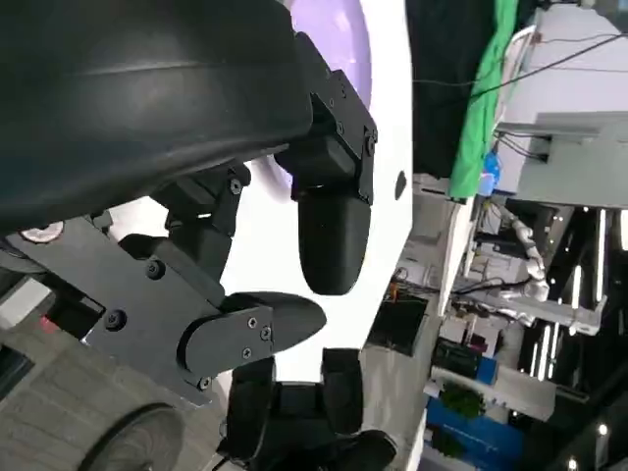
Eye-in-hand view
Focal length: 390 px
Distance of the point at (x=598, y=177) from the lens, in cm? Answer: 128.3
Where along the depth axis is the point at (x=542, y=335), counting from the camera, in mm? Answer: 4686
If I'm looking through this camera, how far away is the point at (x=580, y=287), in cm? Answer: 437.0
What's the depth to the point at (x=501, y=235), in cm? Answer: 263.2
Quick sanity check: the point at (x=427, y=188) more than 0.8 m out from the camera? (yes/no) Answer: Yes
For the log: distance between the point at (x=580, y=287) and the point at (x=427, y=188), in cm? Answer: 429.3
